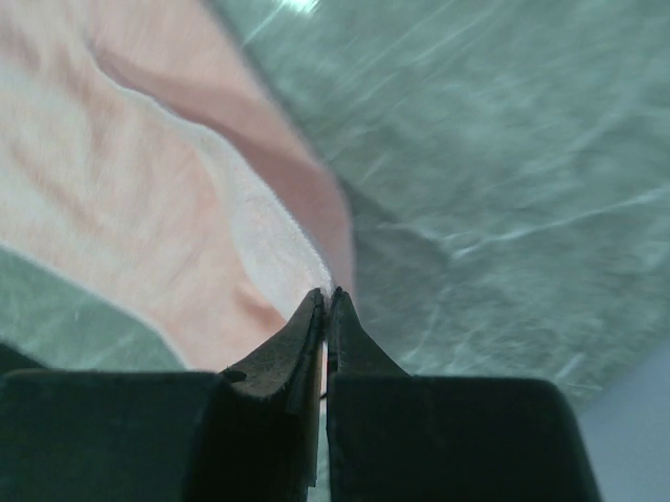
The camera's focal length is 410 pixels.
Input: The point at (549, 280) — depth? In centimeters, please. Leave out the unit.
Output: 32.2
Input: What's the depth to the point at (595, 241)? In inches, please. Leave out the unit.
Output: 12.1
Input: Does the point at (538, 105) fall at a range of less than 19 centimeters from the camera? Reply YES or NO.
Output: NO
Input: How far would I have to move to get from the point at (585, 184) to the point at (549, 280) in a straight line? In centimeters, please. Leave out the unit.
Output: 7.8
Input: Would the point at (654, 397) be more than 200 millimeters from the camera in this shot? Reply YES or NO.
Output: YES
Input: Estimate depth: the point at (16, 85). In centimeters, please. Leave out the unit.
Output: 30.2
